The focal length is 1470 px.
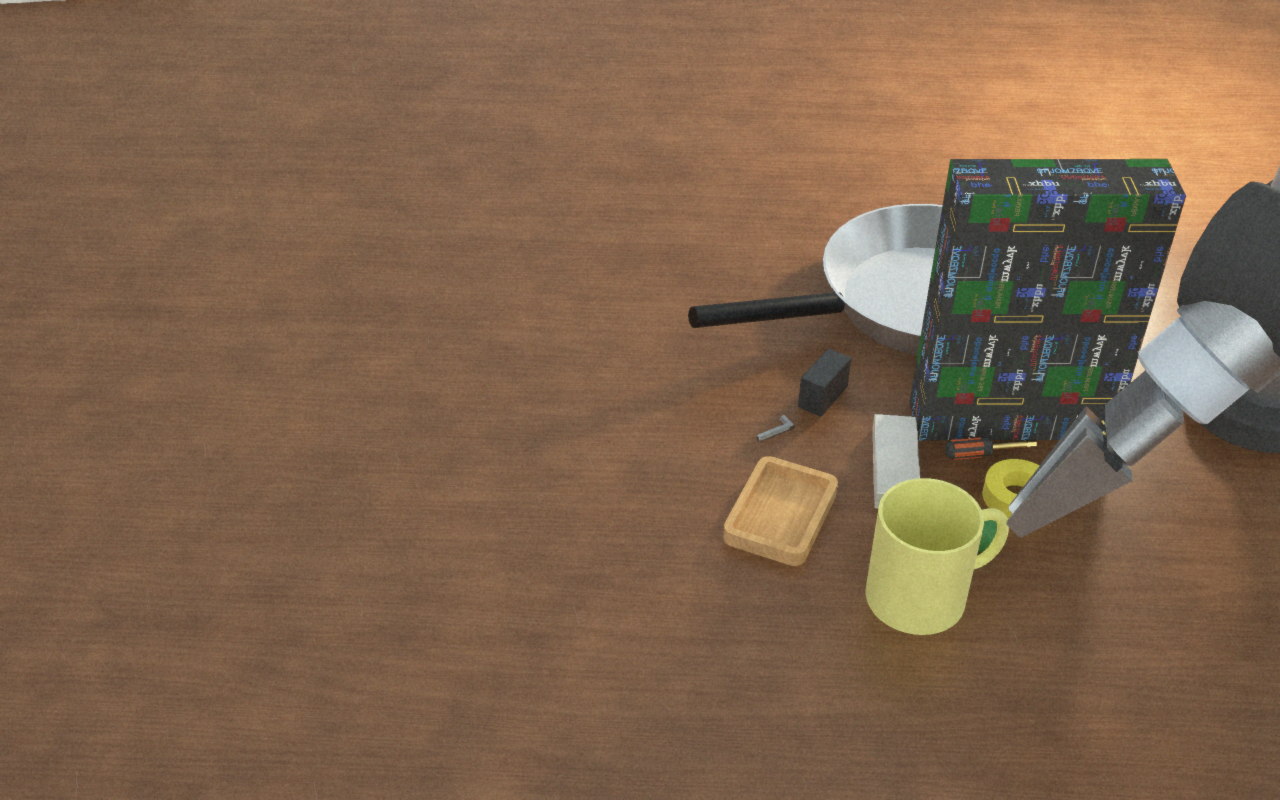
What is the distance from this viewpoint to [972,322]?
133.4 centimetres

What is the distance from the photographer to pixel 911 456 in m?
1.385

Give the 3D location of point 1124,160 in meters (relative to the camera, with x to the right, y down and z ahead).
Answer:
(0.422, -0.209, 1.284)

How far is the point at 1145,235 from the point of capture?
1.272 metres

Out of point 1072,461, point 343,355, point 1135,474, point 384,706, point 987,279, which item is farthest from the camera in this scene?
point 343,355

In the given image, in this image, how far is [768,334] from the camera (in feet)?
5.097

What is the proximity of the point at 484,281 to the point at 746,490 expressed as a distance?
43.3 cm

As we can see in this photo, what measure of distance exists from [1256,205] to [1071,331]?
317mm

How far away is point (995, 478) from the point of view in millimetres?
1366

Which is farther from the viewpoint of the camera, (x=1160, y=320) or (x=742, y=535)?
(x=1160, y=320)

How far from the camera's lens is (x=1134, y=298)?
1.317 m

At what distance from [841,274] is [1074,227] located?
0.376 m

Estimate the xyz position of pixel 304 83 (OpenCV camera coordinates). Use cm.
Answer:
(-44.2, -41.7, 194.2)

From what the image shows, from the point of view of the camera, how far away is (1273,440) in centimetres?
140.5

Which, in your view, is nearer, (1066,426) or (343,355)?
(1066,426)

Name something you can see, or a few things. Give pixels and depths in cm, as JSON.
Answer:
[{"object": "hex key", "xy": [776, 430], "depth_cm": 143.3}, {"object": "mug", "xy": [922, 576], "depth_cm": 120.4}]

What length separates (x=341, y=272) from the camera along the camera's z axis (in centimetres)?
163.2

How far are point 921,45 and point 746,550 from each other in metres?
0.983
